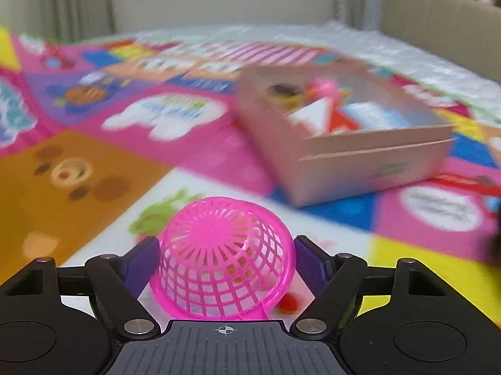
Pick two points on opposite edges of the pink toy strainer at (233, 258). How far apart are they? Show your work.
Physical size ≈ 6.3 cm
Edge pixels: (160, 257), (295, 259)
Apparent size = sqrt((295 - 160)^2 + (259 - 257)^2) = 135 px
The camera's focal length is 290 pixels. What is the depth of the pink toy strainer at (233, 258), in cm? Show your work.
Distance = focal length * physical size / apparent size = 290 * 6.3 / 135 = 13.5 cm
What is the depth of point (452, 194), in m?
0.24
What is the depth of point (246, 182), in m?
0.27
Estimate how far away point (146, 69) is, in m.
0.59
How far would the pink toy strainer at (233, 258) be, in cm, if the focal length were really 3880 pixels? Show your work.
Distance = focal length * physical size / apparent size = 3880 * 6.3 / 135 = 181.1 cm
